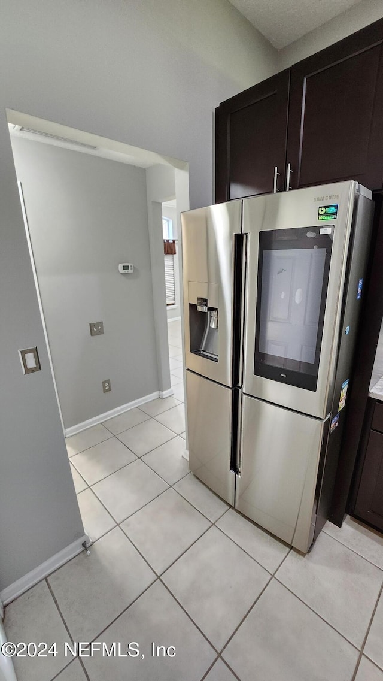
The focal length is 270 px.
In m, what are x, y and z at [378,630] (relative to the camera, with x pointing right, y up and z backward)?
(0.83, -1.29, -1.22)

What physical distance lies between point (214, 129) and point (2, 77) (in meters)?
1.20

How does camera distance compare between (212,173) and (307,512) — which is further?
(212,173)

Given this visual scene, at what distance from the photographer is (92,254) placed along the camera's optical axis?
8.19 ft

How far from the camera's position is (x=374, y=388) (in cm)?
148

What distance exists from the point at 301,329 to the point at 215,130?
145 centimetres

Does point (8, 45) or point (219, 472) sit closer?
point (8, 45)

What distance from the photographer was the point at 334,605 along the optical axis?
51.7 inches

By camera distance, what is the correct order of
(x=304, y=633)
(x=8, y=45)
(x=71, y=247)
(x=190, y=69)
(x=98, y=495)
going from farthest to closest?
(x=71, y=247) → (x=98, y=495) → (x=190, y=69) → (x=304, y=633) → (x=8, y=45)

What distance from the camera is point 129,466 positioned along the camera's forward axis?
2262 millimetres

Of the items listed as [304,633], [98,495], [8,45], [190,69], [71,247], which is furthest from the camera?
[71,247]

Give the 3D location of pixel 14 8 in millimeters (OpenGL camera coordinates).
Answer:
(-653, 1222, -1008)

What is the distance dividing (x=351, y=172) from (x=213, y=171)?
2.95ft

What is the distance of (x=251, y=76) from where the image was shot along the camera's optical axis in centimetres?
191

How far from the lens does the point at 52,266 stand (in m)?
2.30

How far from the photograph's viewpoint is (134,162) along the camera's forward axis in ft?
8.21

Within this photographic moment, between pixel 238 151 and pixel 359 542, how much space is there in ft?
8.01

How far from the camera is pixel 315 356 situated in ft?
4.02

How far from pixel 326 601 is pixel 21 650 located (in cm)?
141

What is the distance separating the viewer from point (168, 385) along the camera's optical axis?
3.39m

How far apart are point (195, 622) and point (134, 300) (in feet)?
8.00

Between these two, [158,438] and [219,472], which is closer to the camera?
[219,472]

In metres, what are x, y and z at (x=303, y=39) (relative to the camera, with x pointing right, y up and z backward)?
(0.77, 2.07, -1.88)
